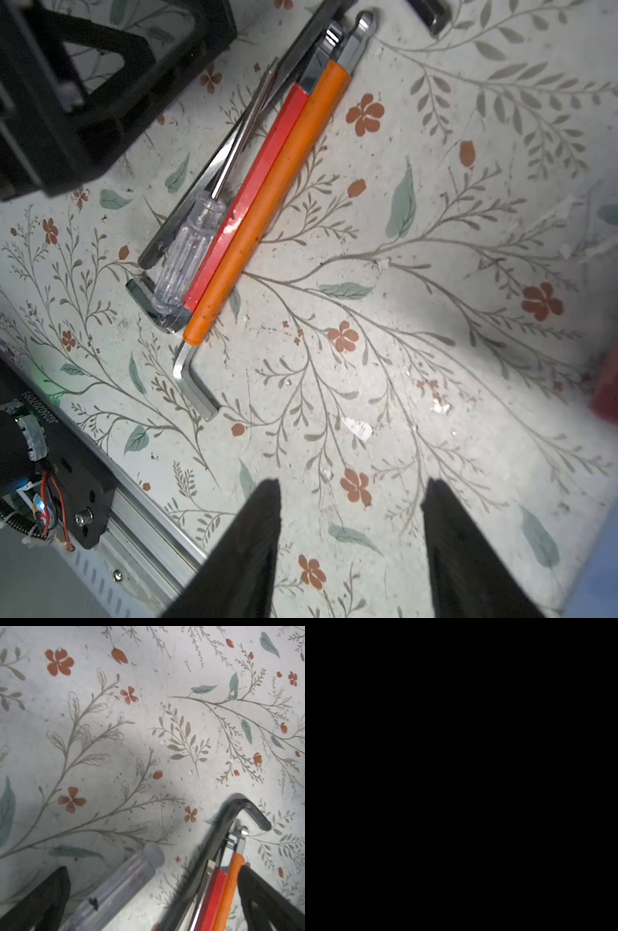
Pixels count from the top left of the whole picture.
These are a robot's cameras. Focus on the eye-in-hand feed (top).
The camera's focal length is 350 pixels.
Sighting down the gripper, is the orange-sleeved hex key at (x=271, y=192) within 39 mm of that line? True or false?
False
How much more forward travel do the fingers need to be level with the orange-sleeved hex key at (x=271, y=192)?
Looking down the gripper's axis, the fingertips are behind the orange-sleeved hex key at (x=271, y=192) by 112 mm.
